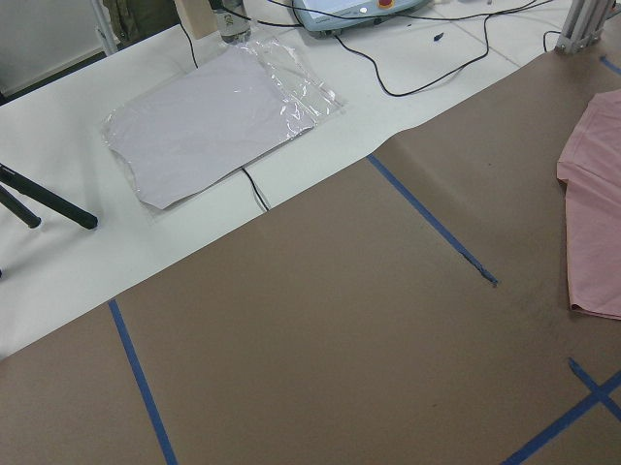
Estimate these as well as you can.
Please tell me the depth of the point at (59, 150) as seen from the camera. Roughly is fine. It's 89 centimetres away.
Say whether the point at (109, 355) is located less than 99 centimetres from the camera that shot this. yes
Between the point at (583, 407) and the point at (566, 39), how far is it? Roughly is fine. 56 centimetres or so.
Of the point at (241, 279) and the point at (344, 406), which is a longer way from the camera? The point at (241, 279) is deeper.
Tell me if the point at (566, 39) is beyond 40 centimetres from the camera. yes
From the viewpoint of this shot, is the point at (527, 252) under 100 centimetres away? yes
